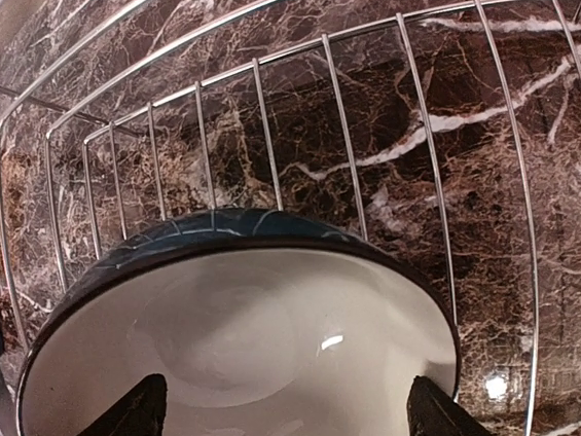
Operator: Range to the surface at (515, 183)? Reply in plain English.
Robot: It's about 120 mm away.
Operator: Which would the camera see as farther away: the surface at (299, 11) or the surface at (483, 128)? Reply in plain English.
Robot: The surface at (299, 11), it's more distant.
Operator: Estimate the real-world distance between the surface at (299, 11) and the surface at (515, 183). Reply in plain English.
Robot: About 123 mm.
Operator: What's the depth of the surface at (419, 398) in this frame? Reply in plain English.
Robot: Depth: 85 mm.
